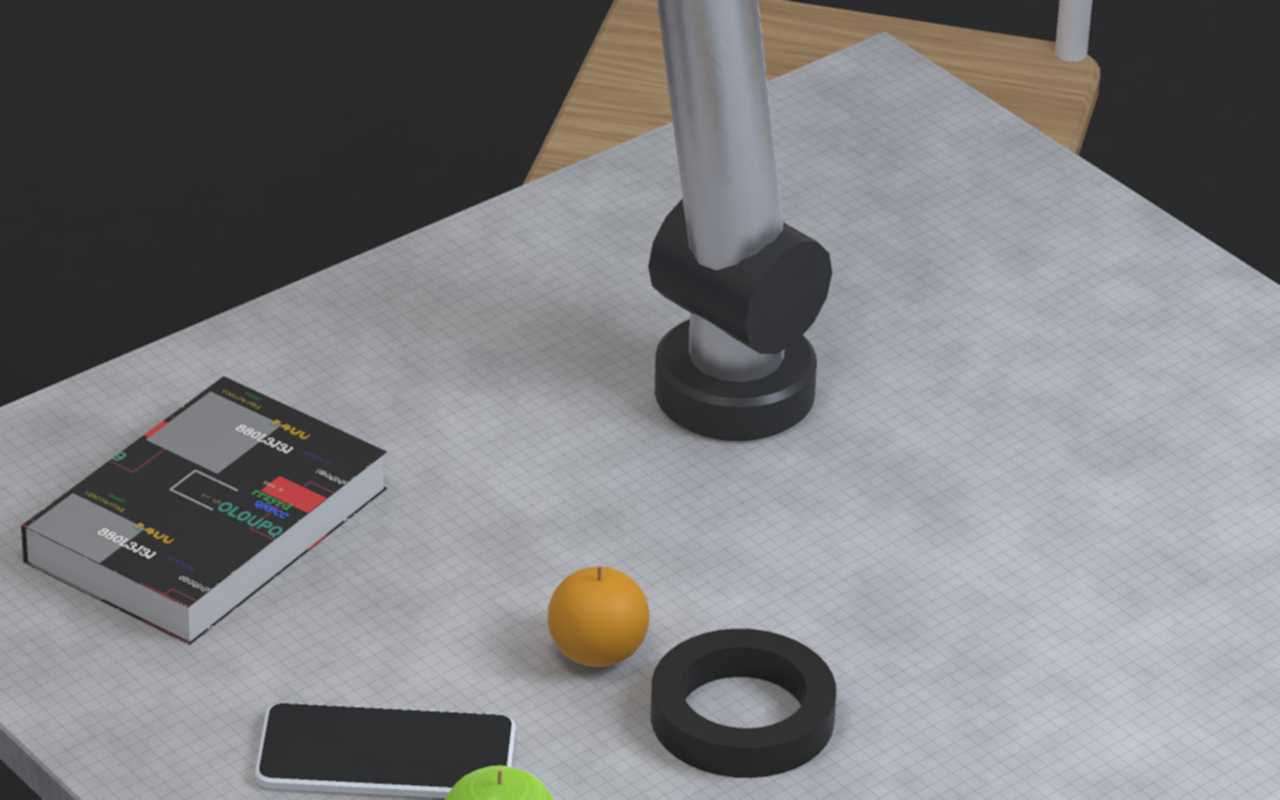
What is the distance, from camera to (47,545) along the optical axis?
9.618 feet

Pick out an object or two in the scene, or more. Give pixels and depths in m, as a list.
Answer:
- phone [378,749]: 2.804 m

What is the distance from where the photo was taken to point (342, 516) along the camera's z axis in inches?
117.76

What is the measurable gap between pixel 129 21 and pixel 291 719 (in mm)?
2263

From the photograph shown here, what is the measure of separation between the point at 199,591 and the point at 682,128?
419mm

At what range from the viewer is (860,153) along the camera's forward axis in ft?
10.999

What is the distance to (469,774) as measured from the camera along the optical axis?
2.714 meters

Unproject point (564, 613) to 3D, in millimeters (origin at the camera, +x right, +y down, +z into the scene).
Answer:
(-46, 130, 2854)

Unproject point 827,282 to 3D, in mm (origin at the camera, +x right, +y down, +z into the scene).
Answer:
(122, -77, 3052)

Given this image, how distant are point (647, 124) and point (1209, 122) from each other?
1.051 meters

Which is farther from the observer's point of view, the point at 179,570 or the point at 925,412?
the point at 925,412

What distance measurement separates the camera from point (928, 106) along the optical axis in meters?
3.405

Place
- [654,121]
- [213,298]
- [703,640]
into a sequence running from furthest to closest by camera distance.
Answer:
1. [213,298]
2. [654,121]
3. [703,640]

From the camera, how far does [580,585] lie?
285.8 cm

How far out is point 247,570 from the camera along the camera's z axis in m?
2.918

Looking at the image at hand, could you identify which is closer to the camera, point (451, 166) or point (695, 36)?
point (695, 36)

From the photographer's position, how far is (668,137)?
3363mm

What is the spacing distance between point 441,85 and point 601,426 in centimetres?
185.5
